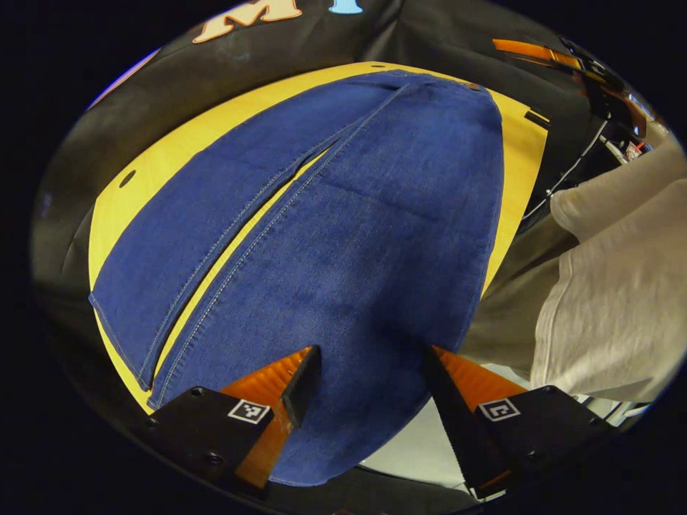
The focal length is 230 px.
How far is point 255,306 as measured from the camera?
0.501 feet

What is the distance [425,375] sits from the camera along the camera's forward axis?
0.398 feet

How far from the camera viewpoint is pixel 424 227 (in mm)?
169

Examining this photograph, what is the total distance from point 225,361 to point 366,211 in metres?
0.171

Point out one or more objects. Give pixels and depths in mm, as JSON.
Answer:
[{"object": "jeans", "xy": [312, 236], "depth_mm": 175}]

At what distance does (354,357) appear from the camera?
0.132m

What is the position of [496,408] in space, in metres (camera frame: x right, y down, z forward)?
(0.055, 0.065, 0.053)

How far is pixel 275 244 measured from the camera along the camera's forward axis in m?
0.175

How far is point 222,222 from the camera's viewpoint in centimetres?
19.1

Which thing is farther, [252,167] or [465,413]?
[252,167]

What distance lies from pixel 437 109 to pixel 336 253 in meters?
0.311

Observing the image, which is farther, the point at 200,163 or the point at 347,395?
the point at 200,163

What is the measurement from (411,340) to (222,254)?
0.166 meters

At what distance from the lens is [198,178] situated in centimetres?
22.8

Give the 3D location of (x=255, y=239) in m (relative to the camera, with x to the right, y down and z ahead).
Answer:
(-0.073, -0.017, 0.179)

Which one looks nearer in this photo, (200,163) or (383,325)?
(383,325)

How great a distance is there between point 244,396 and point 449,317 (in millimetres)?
135

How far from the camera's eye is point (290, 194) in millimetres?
198
